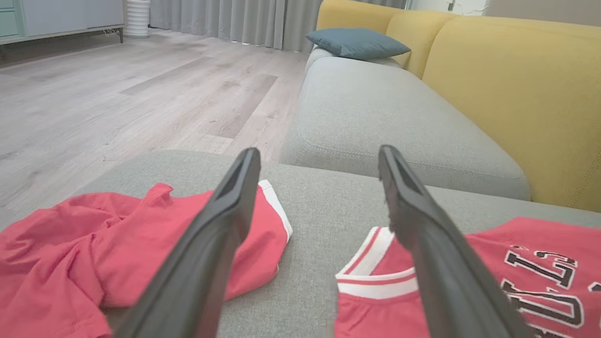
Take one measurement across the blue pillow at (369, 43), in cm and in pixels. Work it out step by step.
Actual size: about 54.8 cm
Opposite edges: (313, 42), (404, 45)
Size in pixels = sqrt((404 - 313)^2 + (45 - 42)^2) = 91 px
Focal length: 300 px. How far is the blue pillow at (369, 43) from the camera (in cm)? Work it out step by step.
Depth = focal length * actual size / size in pixels = 300 * 54.8 / 91 = 180.7 cm
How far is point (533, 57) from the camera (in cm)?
78.4
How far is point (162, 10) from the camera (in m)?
3.597
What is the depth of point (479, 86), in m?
1.022
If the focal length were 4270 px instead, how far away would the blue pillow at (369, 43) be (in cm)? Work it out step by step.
Depth = focal length * actual size / size in pixels = 4270 * 54.8 / 91 = 2571.4 cm
